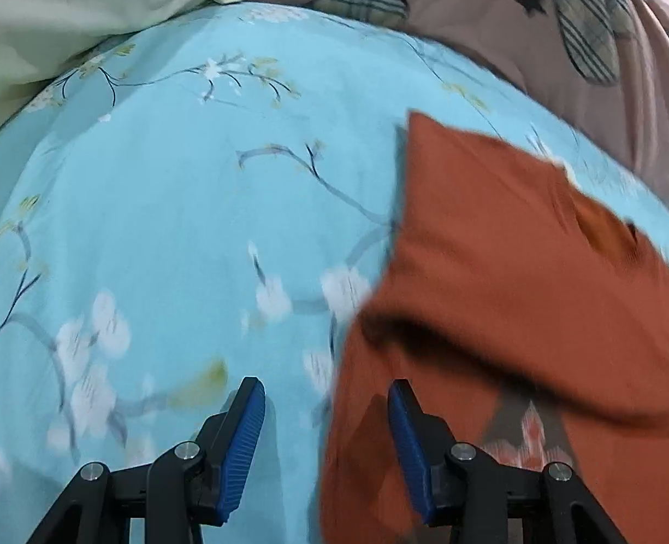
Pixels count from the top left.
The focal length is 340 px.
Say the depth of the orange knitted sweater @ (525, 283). 0.164 m
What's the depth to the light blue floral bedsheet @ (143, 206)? 0.158 m
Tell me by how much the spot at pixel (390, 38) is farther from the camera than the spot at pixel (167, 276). 0.209 m
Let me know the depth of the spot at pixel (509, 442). 0.131 m
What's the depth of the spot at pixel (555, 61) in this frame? 0.327 m
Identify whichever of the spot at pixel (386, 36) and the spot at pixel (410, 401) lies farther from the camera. The spot at pixel (386, 36)
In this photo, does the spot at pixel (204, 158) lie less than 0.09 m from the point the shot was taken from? No
